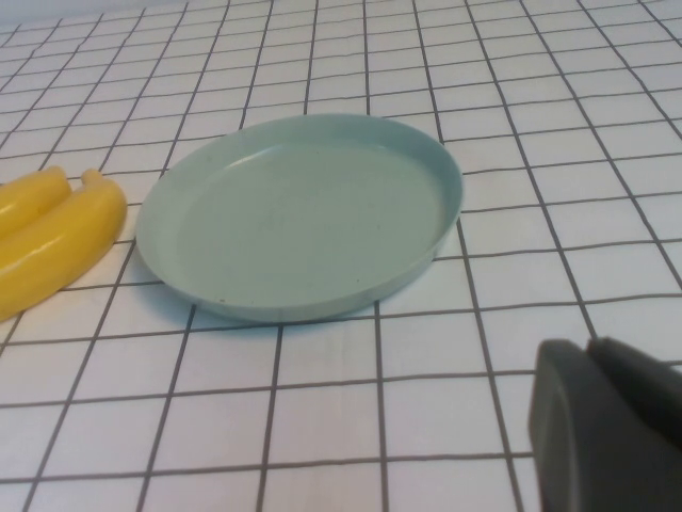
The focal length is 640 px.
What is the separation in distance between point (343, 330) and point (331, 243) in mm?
65

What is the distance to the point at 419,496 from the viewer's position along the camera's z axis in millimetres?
248

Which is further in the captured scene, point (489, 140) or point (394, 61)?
point (394, 61)

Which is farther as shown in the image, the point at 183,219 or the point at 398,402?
the point at 183,219

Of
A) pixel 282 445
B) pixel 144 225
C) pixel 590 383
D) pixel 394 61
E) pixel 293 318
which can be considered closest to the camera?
pixel 590 383

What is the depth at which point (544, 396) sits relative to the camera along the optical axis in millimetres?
114

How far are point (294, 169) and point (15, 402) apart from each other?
216 mm

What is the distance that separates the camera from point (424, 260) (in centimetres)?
32.8

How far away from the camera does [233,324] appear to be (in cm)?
33.1

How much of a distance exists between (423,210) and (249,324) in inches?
4.84

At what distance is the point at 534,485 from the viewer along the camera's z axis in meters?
0.244

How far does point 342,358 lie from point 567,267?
0.125 m

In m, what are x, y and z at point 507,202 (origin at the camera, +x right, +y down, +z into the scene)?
(0.098, -0.040, 0.378)

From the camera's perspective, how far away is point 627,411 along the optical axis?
3.47 inches

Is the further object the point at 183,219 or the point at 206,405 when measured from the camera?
the point at 183,219

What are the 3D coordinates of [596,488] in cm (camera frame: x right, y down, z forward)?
(2.7, 2.3, 6.9)

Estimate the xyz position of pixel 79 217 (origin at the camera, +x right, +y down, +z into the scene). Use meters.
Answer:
(-0.149, -0.030, 0.374)

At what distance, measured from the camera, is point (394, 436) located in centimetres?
26.9

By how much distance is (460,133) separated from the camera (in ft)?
1.454

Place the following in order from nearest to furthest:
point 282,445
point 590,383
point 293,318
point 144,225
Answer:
point 590,383, point 282,445, point 293,318, point 144,225

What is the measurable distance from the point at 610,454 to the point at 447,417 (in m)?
0.200

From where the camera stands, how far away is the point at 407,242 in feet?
1.169

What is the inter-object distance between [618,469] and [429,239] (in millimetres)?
285
